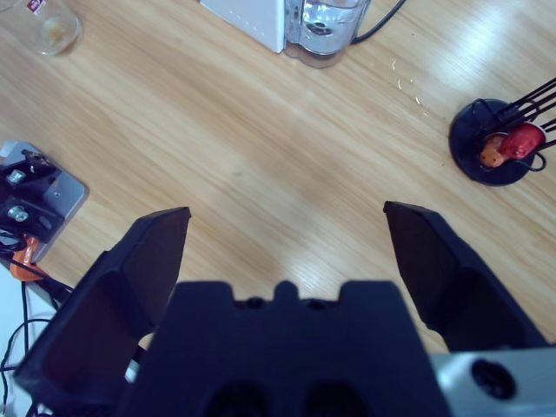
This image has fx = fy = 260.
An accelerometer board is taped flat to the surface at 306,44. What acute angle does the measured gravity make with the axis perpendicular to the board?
Approx. 85 degrees.
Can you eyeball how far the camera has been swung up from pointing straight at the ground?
Approx. 7 degrees.
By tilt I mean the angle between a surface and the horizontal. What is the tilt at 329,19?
Approx. 88 degrees.
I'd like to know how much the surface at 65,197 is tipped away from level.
Approx. 2 degrees.
